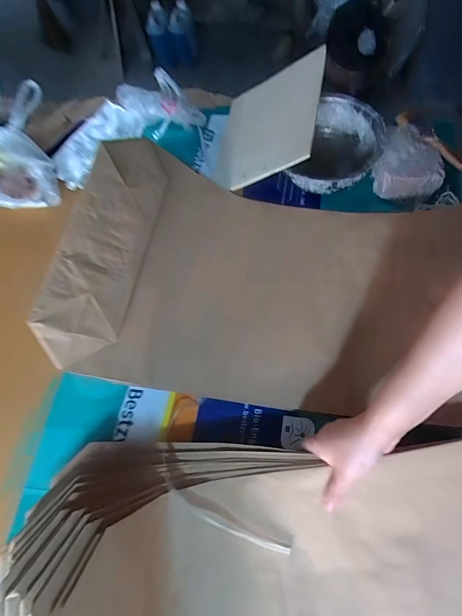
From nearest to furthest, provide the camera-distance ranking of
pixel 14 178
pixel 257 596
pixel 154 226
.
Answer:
pixel 257 596, pixel 154 226, pixel 14 178

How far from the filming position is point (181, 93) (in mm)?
809

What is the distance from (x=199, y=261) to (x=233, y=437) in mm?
280

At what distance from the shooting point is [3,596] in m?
0.33

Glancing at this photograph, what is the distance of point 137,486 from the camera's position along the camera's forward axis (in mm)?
425

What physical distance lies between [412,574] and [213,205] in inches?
23.10

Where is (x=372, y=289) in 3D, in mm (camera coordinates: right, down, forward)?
(238, -30, 518)

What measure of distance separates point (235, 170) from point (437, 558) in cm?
66.7

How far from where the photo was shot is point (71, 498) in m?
0.39

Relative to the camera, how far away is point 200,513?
41.3cm

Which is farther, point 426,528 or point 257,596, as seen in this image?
point 257,596

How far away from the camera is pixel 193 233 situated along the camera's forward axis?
1.855ft

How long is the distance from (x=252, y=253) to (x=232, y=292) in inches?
3.22

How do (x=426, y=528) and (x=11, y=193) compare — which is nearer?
(x=426, y=528)

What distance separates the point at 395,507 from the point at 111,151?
1.955ft

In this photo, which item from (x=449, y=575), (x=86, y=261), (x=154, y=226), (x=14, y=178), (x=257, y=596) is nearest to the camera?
(x=449, y=575)

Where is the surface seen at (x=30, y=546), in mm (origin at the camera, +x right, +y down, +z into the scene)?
(-186, 232, 364)

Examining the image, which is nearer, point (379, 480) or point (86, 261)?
point (379, 480)

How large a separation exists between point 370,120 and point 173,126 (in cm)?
43.1

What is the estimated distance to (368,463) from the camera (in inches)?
12.86

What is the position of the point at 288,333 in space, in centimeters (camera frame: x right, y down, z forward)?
(9.9, 4.1, 53.1)

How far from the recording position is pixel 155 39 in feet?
6.69

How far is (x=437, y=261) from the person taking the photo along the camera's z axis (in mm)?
473
